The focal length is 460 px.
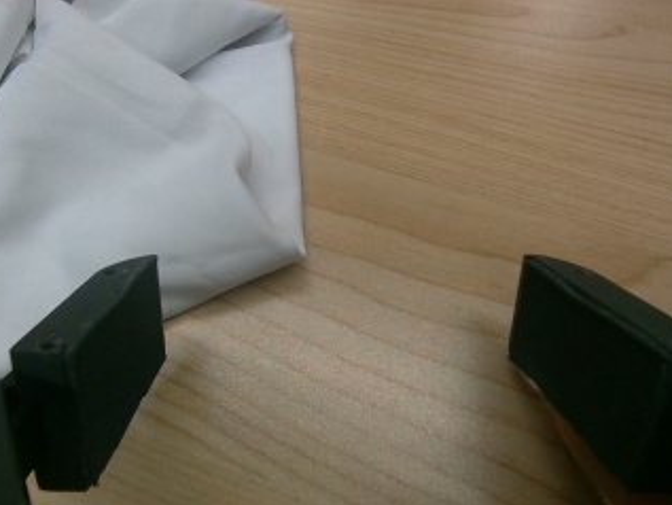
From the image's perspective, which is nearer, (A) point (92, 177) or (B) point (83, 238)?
(B) point (83, 238)

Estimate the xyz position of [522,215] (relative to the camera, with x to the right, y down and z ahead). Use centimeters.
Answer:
(5.0, -1.0, 12.9)

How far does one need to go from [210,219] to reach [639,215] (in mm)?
113

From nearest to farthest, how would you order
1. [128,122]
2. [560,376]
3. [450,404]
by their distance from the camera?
[560,376], [450,404], [128,122]

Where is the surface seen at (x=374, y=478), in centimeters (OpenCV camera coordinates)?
(0.8, 4.6, 9.4)

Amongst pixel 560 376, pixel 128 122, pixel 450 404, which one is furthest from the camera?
pixel 128 122

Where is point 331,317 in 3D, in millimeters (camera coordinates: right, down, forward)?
(-1, 16, 112)

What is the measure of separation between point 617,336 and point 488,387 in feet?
0.139

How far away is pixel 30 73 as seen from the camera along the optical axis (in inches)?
4.77

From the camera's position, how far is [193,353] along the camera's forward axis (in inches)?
4.20

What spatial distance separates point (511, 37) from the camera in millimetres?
169

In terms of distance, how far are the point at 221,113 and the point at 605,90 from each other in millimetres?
123

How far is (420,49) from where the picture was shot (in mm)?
165

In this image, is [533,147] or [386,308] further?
[533,147]

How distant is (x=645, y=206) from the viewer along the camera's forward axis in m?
0.131

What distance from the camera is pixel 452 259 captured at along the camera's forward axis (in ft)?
0.398

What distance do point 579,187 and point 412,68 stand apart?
67mm

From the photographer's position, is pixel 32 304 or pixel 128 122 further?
pixel 128 122

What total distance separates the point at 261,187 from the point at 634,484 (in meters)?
0.099

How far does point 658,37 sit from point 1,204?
0.694ft

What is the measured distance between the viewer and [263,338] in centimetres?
10.9

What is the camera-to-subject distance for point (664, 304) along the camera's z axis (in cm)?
11.6

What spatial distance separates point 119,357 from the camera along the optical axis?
69 mm
